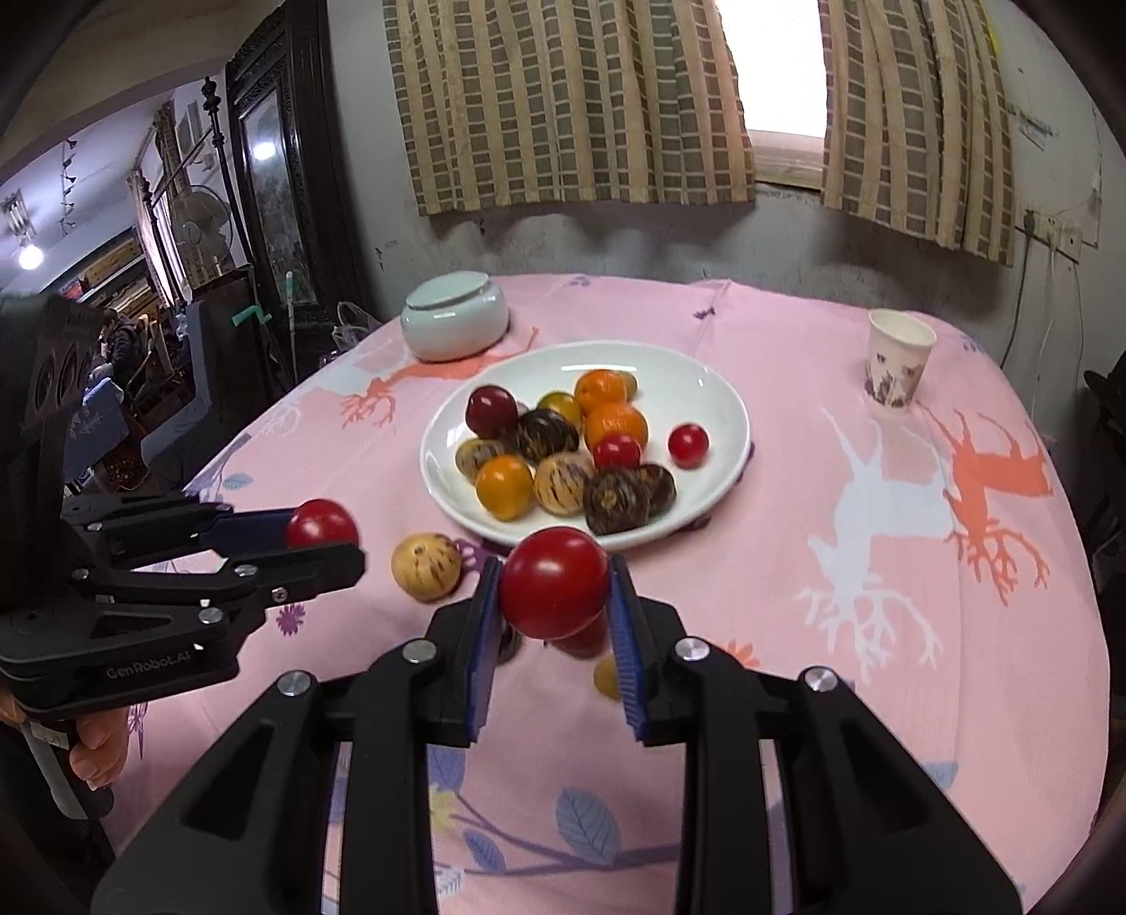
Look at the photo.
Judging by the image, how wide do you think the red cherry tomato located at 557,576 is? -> about 2.8 centimeters
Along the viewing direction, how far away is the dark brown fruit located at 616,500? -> about 25.2 centimeters
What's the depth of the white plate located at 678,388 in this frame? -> about 37.5 centimeters
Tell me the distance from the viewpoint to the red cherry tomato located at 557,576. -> about 10.4 centimeters
